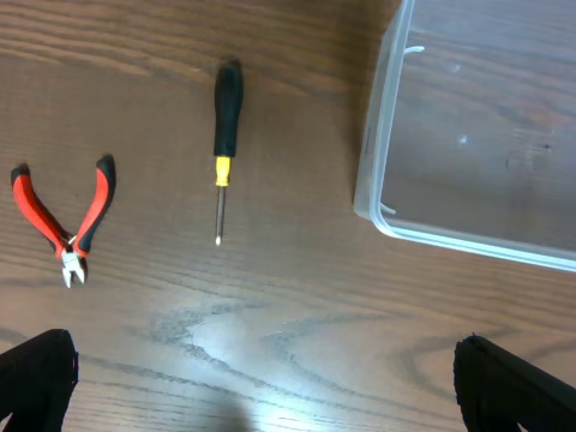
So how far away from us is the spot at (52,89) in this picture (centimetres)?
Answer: 32.0 cm
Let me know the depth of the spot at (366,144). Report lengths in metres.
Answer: 0.333 m
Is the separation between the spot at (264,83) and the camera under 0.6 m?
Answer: Yes
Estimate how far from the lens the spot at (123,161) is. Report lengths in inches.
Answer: 12.8 in
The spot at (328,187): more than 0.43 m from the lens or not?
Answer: No
